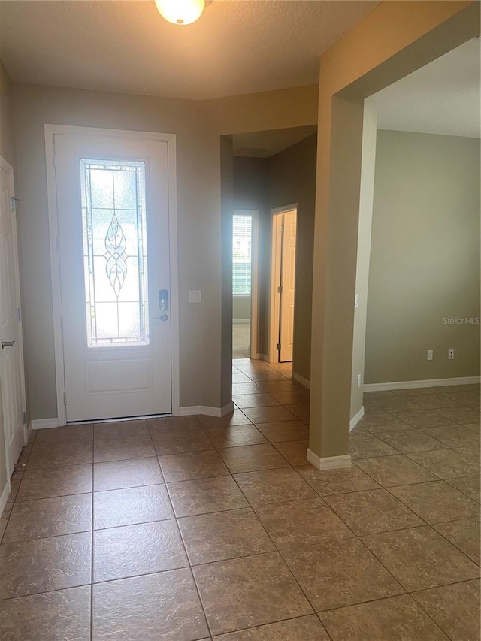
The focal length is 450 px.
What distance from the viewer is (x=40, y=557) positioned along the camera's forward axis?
7.27 ft

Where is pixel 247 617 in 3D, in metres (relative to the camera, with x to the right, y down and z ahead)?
(0.03, 1.23, 1.86)

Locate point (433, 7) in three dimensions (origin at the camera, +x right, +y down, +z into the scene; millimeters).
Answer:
(821, -1335, 1924)

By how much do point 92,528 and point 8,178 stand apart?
2.43m

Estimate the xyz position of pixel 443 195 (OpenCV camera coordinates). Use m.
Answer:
(2.23, -1.37, 4.97)

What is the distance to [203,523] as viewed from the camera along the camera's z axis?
2.51m

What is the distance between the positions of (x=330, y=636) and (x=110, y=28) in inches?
125

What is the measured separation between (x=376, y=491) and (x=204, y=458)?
1.22 m

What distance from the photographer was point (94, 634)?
1.77 meters

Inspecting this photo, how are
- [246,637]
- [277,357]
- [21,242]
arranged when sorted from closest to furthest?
1. [246,637]
2. [21,242]
3. [277,357]

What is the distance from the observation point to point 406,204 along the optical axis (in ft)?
15.9

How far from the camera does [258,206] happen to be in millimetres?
6188

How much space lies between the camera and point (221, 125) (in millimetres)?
3820

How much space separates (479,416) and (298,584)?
299cm

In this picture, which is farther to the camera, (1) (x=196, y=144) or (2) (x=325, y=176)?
(1) (x=196, y=144)

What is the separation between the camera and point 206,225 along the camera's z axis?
400 cm

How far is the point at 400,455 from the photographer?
3.41 meters

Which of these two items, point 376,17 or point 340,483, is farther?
point 340,483

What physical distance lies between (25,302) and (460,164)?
463 cm

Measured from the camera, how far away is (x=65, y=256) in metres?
3.69

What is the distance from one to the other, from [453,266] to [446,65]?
256cm

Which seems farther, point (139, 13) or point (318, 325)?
point (318, 325)

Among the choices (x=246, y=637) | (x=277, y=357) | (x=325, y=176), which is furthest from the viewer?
(x=277, y=357)
